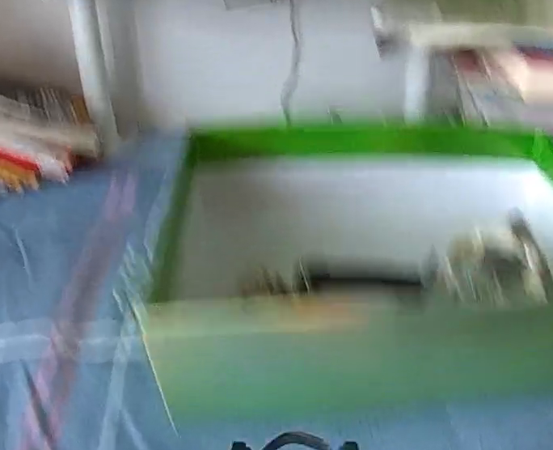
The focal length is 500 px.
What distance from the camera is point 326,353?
7.60 inches

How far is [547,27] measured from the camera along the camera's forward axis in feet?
0.993

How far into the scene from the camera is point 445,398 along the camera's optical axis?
0.215 m

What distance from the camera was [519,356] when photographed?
20.1 centimetres

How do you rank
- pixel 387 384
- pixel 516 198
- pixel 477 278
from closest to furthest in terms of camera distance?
pixel 387 384, pixel 477 278, pixel 516 198

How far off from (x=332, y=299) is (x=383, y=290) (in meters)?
0.031

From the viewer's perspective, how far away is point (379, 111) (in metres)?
0.611

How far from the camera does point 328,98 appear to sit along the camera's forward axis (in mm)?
599

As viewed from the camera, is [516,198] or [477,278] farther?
[516,198]

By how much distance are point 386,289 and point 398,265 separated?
3.7 centimetres

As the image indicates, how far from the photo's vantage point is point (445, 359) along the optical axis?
0.653ft

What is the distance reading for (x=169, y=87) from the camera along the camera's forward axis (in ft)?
1.892

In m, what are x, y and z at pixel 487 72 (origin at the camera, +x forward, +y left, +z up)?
(0.382, -0.173, 0.136)

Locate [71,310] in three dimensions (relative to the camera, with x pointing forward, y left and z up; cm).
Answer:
(29.9, 13.3, -5.0)

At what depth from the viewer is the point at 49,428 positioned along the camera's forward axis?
22.1 cm

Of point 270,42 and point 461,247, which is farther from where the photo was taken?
point 270,42

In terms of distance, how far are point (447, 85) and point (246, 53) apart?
234 millimetres

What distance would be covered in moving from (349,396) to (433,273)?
118mm

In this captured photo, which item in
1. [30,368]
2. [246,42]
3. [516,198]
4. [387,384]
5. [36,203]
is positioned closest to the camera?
[387,384]

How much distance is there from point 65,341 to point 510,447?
254 millimetres

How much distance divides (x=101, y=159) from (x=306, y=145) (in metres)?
0.249

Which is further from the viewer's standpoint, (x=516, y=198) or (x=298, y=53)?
(x=298, y=53)

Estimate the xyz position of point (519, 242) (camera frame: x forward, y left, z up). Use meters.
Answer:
(0.274, -0.145, -0.005)
